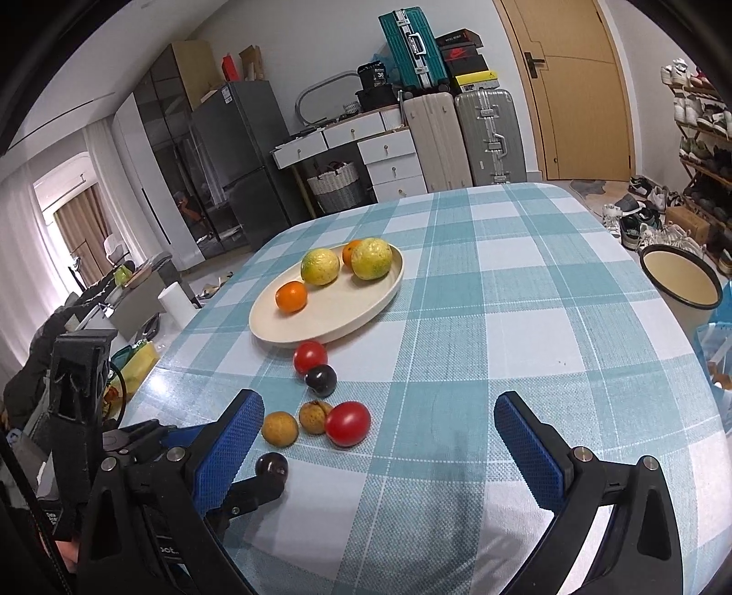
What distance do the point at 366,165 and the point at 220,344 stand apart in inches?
64.59

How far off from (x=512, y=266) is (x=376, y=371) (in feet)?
0.61

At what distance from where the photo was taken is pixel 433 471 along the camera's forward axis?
0.488ft

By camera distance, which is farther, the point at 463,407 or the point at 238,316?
the point at 238,316

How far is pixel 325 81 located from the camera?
153.9 centimetres

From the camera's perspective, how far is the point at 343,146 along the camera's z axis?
186.0 centimetres

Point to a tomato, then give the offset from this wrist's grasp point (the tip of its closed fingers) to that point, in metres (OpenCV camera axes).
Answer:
(348,424), offset (-0.021, 0.030, 0.038)

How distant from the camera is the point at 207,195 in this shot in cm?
211.6

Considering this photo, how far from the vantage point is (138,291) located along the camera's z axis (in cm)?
92.1

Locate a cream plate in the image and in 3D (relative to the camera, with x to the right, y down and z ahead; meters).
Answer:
(320, 337), at (-0.051, 0.017, 0.243)

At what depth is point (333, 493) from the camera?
154 mm

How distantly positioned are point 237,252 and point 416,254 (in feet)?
8.69

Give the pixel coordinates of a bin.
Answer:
(682, 279)

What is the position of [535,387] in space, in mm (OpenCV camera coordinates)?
(107, 49, 168)

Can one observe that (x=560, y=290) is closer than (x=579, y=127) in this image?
Yes

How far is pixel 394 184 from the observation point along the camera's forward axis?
1.66 m

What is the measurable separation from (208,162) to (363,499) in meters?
2.71

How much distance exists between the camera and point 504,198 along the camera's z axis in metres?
0.44

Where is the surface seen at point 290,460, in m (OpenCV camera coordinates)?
(-0.065, 0.105, 0.181)

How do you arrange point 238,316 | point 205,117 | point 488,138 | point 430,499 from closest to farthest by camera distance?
point 430,499
point 238,316
point 488,138
point 205,117
